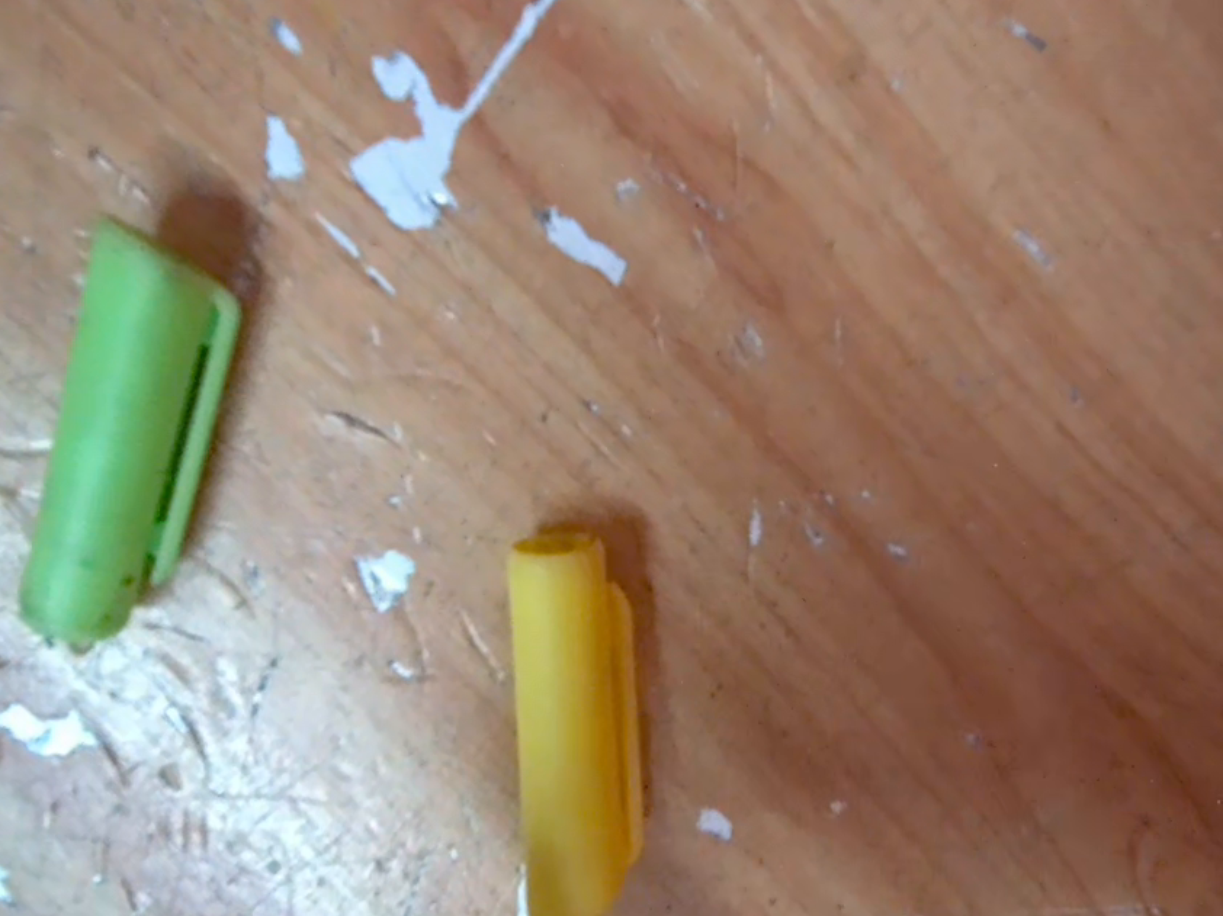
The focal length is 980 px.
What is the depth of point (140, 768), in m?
0.12
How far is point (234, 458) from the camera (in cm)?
11.4
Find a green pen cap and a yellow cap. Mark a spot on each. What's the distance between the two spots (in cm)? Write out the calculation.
Green pen cap: pixel (157, 330), depth ≈ 10.1 cm
Yellow cap: pixel (573, 626), depth ≈ 10.9 cm
Gap in the image plane ≈ 5.2 cm
Depth gap = 10.9 - 10.1 = 0.8 cm
Total distance = √(gap in the image plane² + depth gap²) = √(5.2² + 0.8²) = 5.3 cm
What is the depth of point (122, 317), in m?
0.10
